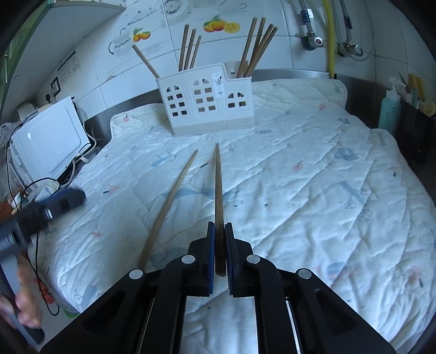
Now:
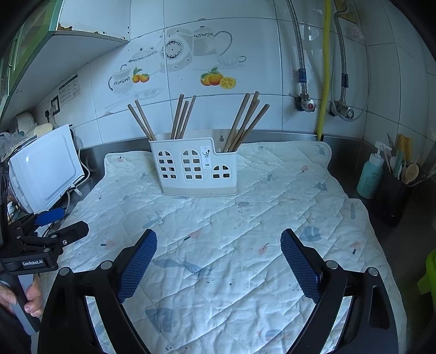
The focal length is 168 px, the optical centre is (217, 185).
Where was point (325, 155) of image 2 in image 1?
[341, 94]
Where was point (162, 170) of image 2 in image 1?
[171, 108]
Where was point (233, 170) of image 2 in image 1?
[249, 98]
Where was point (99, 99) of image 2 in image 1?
[100, 66]
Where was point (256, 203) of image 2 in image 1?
[279, 130]
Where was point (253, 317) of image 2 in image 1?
[305, 247]
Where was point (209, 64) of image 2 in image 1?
[211, 14]
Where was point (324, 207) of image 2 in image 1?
[352, 135]
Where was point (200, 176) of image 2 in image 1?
[214, 107]
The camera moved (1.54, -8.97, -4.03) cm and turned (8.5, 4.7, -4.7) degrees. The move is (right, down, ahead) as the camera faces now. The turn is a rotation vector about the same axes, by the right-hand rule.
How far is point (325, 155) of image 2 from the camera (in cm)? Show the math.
In image 1: (341, 94)
Lens distortion: too large to triangulate
Depth: about 43.7 cm
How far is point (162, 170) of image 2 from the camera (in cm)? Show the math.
In image 1: (171, 108)
Lens distortion: too large to triangulate
Depth: about 38.0 cm
